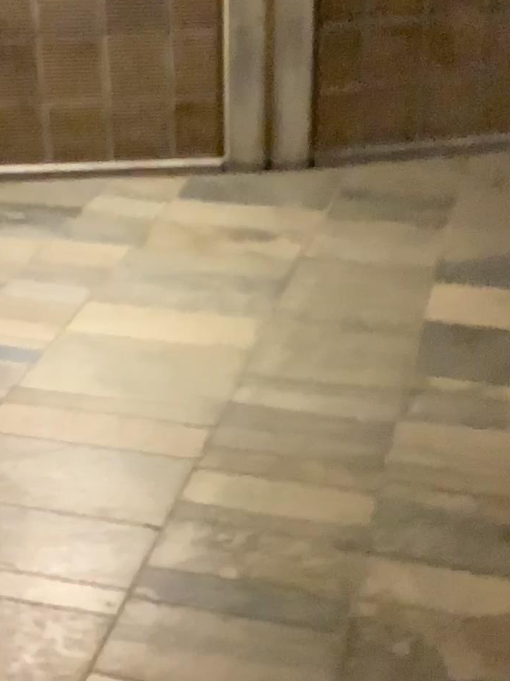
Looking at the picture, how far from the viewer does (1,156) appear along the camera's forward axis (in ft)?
15.1

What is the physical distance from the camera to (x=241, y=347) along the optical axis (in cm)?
336

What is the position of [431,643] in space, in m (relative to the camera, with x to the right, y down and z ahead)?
(0.35, 0.59, 2.26)

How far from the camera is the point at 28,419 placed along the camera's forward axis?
9.84 ft

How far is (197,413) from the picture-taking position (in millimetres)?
3028

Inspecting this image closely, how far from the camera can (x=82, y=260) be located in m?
3.92

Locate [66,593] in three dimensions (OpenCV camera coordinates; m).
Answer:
(-0.40, 0.53, 2.39)

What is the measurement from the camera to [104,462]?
2.82 meters

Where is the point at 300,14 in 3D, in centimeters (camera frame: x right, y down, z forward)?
(18, -127, 447)

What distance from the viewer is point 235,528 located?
2587mm

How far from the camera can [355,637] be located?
89.5 inches

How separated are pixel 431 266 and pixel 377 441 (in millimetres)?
1135

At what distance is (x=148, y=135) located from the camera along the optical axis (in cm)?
465
